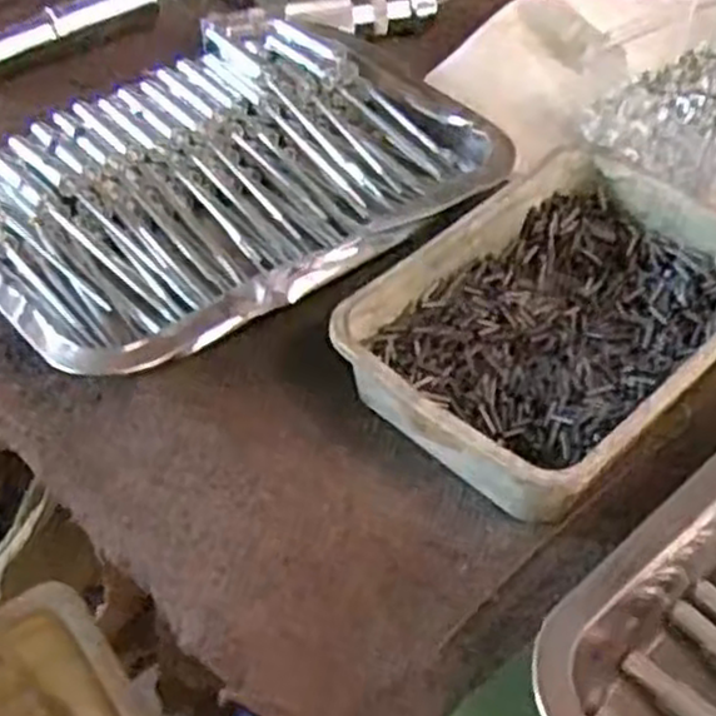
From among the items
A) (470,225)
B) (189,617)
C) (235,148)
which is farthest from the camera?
(235,148)

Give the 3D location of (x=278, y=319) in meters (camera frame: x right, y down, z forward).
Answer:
(-0.037, -0.017, 0.439)

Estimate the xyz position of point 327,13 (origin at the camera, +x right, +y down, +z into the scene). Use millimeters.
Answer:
(-19, -205, 583)

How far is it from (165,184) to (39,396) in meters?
0.12

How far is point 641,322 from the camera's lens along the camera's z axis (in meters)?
0.44

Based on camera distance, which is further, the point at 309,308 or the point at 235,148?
the point at 235,148

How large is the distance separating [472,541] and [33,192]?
0.844 ft

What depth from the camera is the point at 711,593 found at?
343 millimetres

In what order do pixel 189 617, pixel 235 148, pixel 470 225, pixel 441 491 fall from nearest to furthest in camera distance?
pixel 189 617
pixel 441 491
pixel 470 225
pixel 235 148

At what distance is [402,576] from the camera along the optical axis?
1.183ft

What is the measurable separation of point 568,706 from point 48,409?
0.25 meters

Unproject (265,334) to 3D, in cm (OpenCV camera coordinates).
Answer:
(-4.2, -1.0, 43.5)

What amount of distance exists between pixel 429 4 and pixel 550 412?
1.002 ft

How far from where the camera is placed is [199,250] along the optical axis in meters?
0.45

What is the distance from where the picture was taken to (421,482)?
39.3cm

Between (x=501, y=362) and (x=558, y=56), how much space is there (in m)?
0.25

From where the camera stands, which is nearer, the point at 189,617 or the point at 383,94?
the point at 189,617

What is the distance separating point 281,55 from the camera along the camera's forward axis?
1.680ft

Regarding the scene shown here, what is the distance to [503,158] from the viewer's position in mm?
483

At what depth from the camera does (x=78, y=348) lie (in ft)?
1.28

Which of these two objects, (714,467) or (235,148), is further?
(235,148)

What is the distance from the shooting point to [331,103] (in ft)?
1.68

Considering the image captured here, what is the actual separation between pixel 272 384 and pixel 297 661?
0.13m
